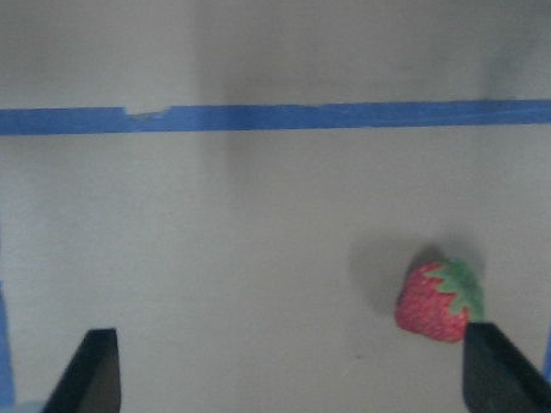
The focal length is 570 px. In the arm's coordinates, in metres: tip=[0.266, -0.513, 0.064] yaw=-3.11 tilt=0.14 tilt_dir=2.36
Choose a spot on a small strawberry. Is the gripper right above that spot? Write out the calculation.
Small strawberry: at (441, 297)
Where the gripper would land: (259, 243)
Gap right in the image ≈ 0.067 m
Gap up in the image ≈ -0.015 m
Image right, in the arm's axes = (cos(yaw), sin(yaw)) = (cos(-3.11), sin(-3.11)) = (-1.000, -0.032)
Image up, in the arm's axes = (-sin(yaw), cos(yaw)) = (0.032, -1.000)
Move = gap right * image right + gap up * image up = 0.067 * (-1.000, -0.032) + (-0.015) * (0.032, -1.000) = (-0.067, 0.013) m
New position = tip + move = (0.266, -0.513) + (-0.067, 0.013) = (0.199, -0.500) m
Distance to move = sqrt((-0.067)^2 + 0.013^2) = 0.068 m
Lined up (within 0.02 m)? 0.068 >= 0.02, so no
